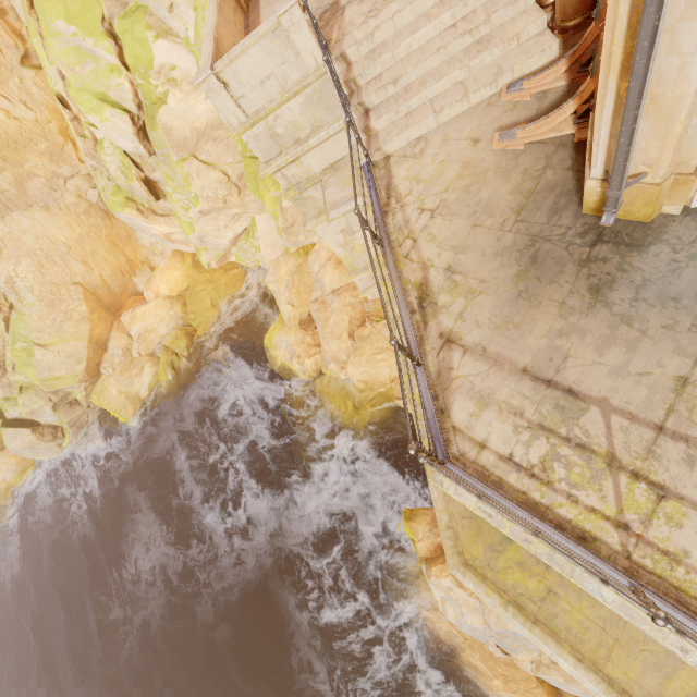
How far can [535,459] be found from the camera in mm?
3863

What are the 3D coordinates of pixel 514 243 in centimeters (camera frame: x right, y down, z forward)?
(233, -148, 489)

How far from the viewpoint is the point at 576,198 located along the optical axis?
4703mm

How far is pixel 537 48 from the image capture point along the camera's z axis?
18.6 ft

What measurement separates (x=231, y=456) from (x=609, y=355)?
56.2ft

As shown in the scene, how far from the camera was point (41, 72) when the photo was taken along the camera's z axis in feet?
45.9

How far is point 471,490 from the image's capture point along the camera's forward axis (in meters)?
3.12

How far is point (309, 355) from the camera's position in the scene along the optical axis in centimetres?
1558

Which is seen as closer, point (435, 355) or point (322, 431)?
point (435, 355)

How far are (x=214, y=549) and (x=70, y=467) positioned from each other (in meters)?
15.2

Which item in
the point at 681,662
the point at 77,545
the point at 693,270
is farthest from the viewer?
the point at 77,545

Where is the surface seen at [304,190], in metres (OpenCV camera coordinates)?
(-1.19, -4.28, 9.41)

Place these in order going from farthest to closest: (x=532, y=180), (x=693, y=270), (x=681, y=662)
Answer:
1. (x=681, y=662)
2. (x=532, y=180)
3. (x=693, y=270)

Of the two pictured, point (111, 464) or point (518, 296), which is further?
point (111, 464)

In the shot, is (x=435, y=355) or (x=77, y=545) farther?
(x=77, y=545)

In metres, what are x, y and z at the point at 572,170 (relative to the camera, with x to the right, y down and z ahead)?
(3.13, -2.49, 4.88)

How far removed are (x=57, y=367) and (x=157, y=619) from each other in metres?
14.1

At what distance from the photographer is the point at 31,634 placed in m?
19.8

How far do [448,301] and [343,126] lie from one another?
5.54m

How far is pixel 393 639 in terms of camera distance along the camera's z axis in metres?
11.5

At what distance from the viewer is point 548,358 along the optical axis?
4.16m

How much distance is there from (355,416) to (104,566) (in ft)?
56.4

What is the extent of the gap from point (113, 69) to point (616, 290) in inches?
664
